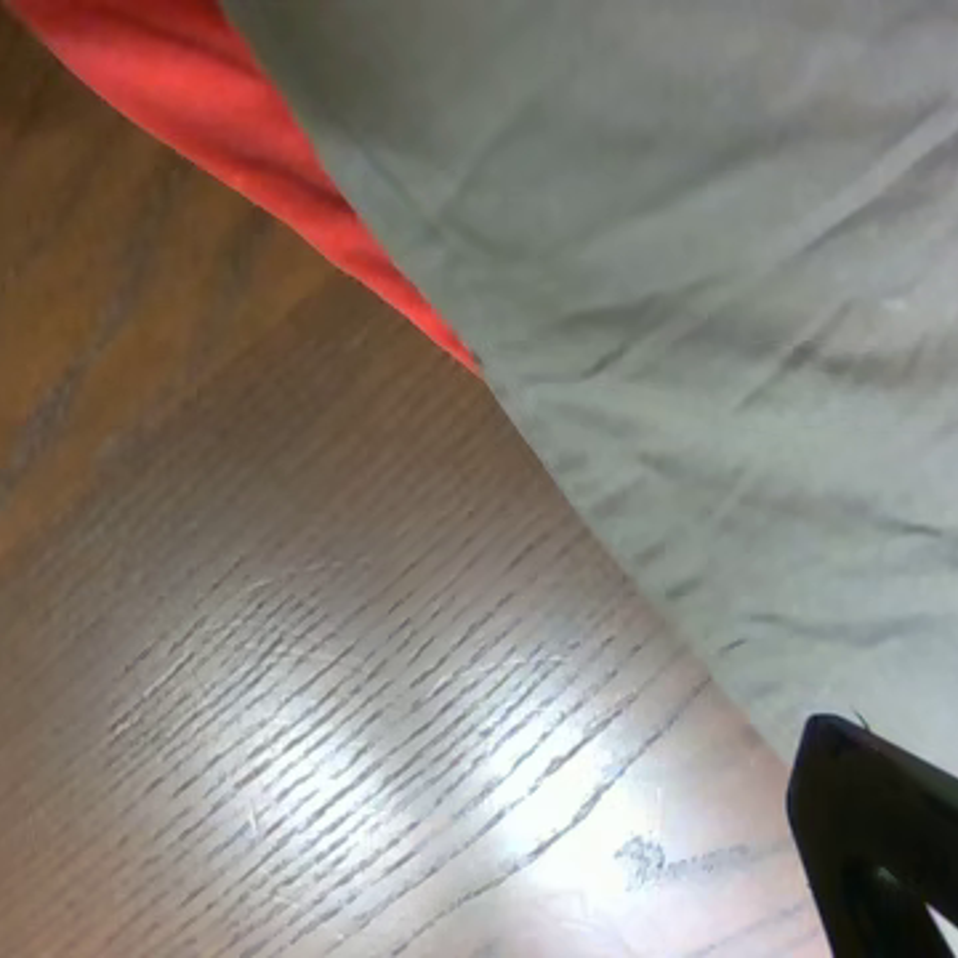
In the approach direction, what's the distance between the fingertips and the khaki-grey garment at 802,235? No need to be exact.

The khaki-grey garment at 802,235: 127 mm.

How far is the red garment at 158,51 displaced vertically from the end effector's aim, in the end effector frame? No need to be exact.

I'd say 77 mm up.

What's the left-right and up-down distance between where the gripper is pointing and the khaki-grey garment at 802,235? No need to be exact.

Roughly 99 mm right and 40 mm up.

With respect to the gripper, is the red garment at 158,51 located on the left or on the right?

Left, as far as I can tell.

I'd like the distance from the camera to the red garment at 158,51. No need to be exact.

Somewhere near 182 mm.

